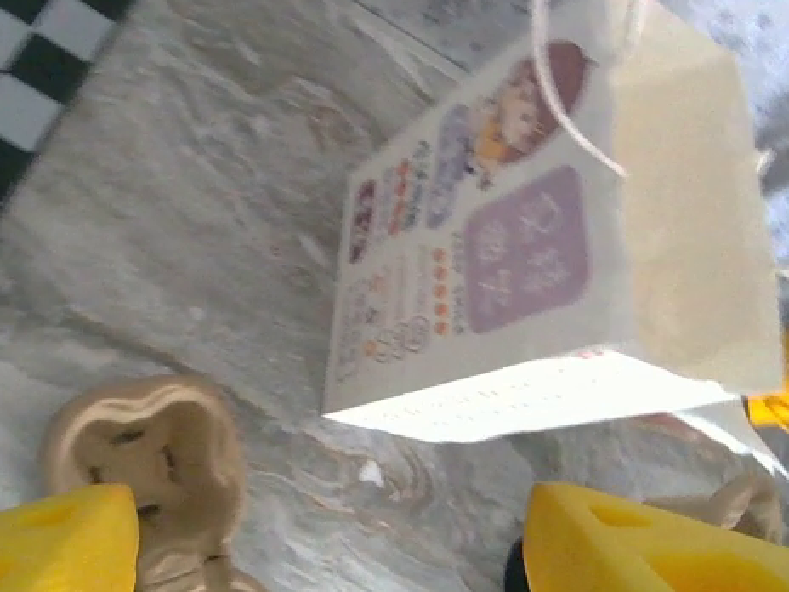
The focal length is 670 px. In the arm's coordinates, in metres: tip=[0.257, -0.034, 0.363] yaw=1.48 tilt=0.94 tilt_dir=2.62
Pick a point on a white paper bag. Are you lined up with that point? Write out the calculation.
White paper bag: pixel (568, 237)
Going straight down, the gripper lands at: (25, 527)
Gap right in the image ≈ 0.193 m
Gap up in the image ≈ 0.130 m
Image right, in the arm's axes = (cos(yaw), sin(yaw)) = (cos(1.48), sin(1.48)) = (0.091, 0.996)
Image up, in the arm's axes = (-sin(yaw), cos(yaw)) = (-0.996, 0.091)
Move = gap right · image right + gap up · image up = 0.193 · (0.091, 0.996) + 0.130 · (-0.996, 0.091) = (-0.112, 0.204) m
Target = tip + move = (0.257, -0.034) + (-0.112, 0.204) = (0.145, 0.170) m
Length of the move = √((-0.112)² + 0.204²) = 0.233 m
Lined up (within 0.02 m)? 0.233 ≥ 0.02, so no
